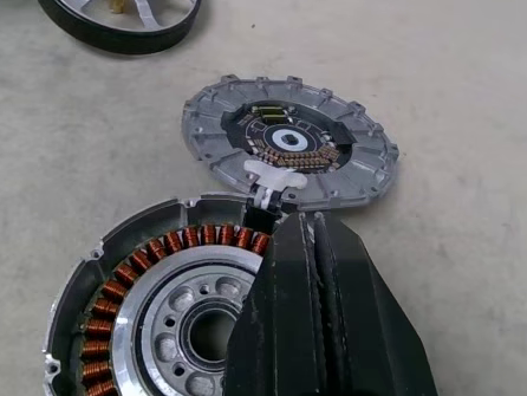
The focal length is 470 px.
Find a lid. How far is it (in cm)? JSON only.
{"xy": [300, 148], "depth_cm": 15.8}
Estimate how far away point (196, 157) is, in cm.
14.9
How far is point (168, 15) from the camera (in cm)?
20.7
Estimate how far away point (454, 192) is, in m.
0.169
